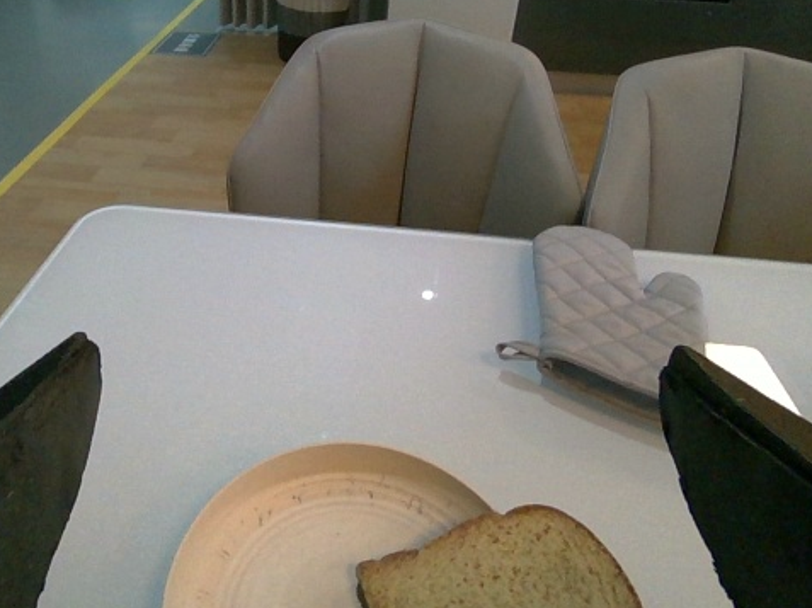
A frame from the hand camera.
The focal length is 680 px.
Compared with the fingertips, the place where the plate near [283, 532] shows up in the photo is lower.
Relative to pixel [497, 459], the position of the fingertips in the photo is higher.
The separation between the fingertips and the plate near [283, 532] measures 39.6 centimeters.
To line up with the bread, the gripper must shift right.
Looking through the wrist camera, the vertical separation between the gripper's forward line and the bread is 29.9 centimeters down.
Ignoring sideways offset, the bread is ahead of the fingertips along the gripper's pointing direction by 15.6 centimeters.
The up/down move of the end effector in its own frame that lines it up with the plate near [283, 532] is 33.5 centimeters down.
